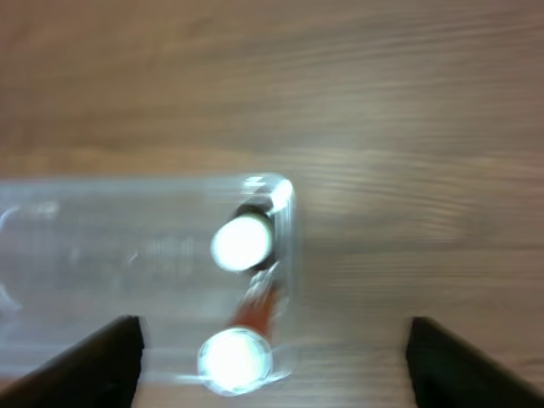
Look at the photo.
the white cap at (243,239) sideways distance from gripper (cm):
left: 1.6
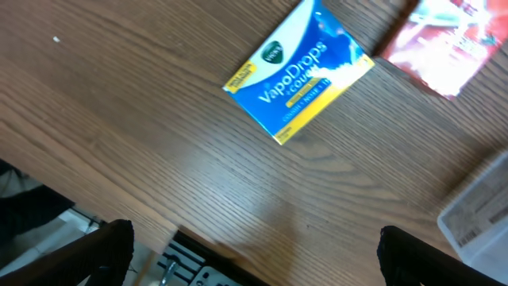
the red box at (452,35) sideways distance from gripper (cm):
right: 15.6
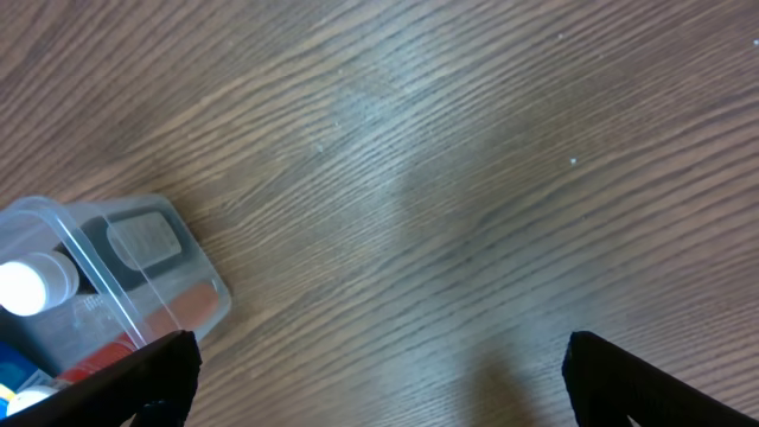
the white cap at (40,276) sideways distance from gripper (cm):
left: 17.2
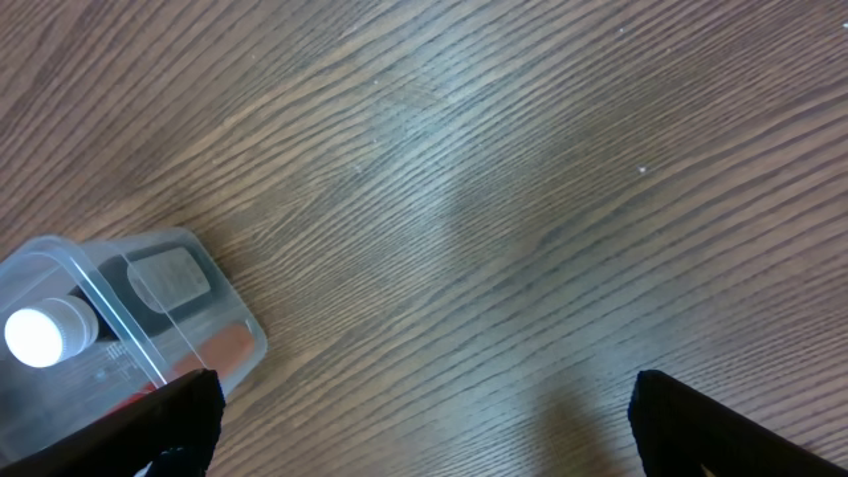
the white cap sideways distance from gripper (cm):
left: 17.2
